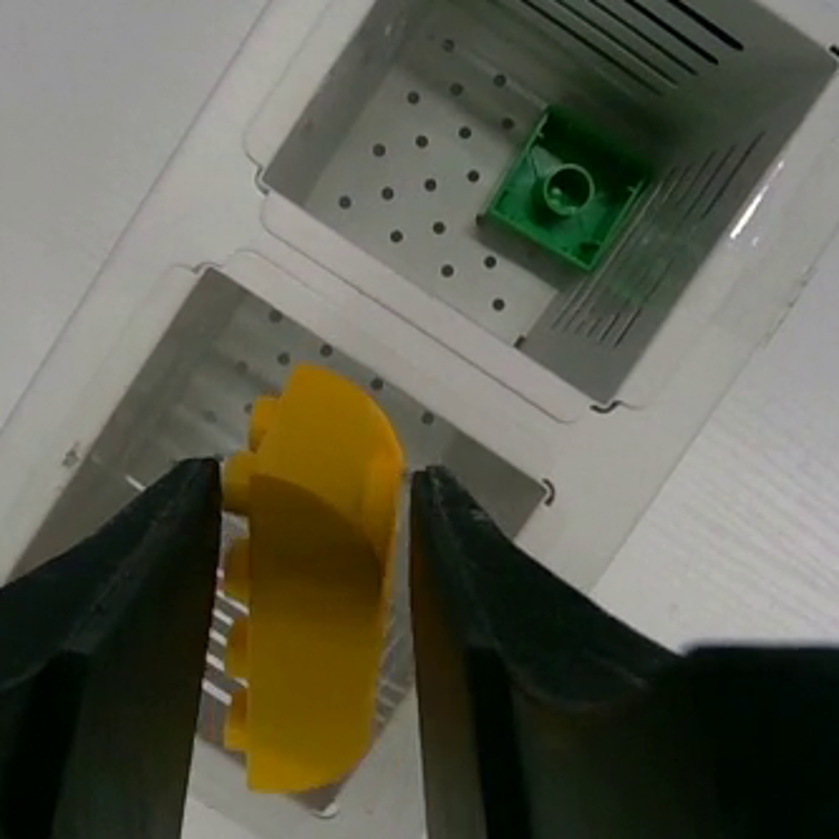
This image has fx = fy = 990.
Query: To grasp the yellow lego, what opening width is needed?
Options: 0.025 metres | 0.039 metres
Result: 0.025 metres
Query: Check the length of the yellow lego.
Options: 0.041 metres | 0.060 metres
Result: 0.060 metres
